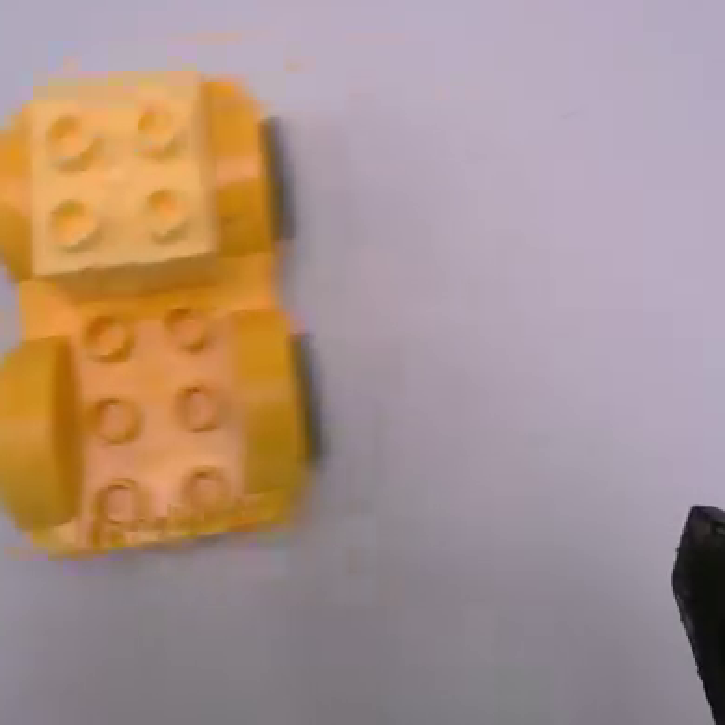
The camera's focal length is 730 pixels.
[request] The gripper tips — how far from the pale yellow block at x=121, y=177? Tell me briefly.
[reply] Estimated at 7.7 centimetres.
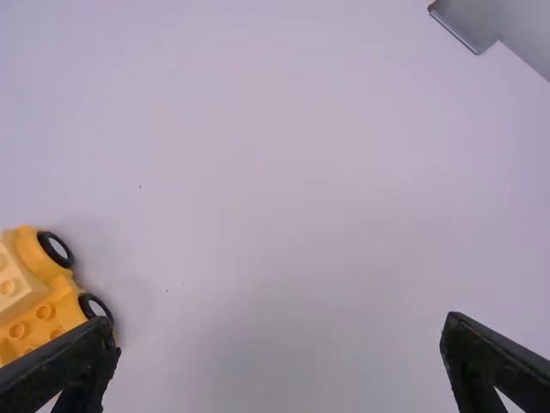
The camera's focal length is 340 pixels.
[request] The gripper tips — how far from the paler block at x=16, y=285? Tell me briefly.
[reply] Estimated at 15.6 centimetres.
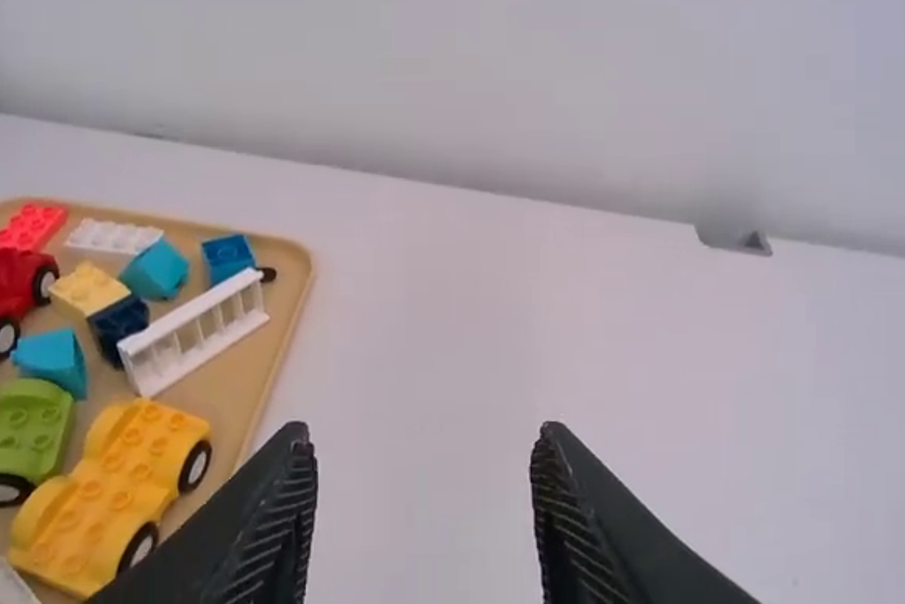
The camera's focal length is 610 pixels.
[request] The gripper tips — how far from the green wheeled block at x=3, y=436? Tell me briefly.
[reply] Estimated at 32.1 centimetres.
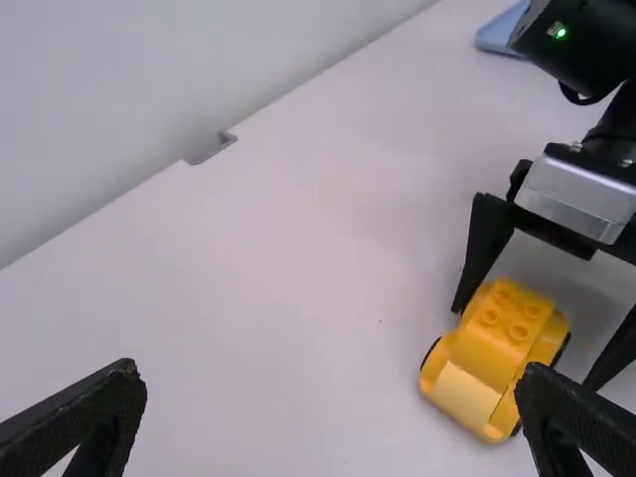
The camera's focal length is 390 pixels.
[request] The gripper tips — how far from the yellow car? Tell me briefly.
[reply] Estimated at 14.4 centimetres.
